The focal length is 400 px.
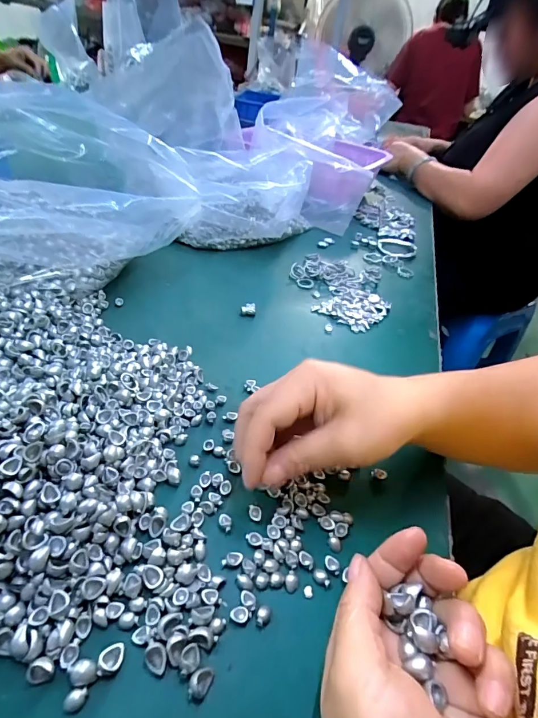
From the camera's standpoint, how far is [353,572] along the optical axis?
199 millimetres

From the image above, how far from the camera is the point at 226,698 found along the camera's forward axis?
192mm

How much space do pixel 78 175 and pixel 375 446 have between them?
420 millimetres

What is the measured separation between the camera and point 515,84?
0.781 meters

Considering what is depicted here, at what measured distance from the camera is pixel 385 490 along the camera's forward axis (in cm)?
29.6

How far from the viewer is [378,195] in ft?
2.654

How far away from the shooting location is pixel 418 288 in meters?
0.542

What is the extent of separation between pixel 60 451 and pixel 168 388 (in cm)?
10.1

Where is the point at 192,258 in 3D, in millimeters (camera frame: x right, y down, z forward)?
(-105, -137, 530)

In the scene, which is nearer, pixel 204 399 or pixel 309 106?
pixel 204 399

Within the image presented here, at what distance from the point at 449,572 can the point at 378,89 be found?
2.733 ft

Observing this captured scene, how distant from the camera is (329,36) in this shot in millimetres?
1231

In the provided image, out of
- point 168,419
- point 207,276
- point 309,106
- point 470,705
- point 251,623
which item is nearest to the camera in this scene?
point 470,705

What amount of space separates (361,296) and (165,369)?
0.875 ft

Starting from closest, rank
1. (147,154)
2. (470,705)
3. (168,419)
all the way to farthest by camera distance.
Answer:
(470,705)
(168,419)
(147,154)

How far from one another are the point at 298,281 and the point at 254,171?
0.217m

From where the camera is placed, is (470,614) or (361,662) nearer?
(361,662)

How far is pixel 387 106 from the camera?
0.761 m

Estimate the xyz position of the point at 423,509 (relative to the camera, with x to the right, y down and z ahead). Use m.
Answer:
(0.108, 0.105, 0.289)

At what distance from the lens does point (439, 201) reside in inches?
32.80

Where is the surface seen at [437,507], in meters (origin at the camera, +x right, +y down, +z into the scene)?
(0.119, 0.104, 0.291)

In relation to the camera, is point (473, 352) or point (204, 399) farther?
point (473, 352)

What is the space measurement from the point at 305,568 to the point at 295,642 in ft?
0.120
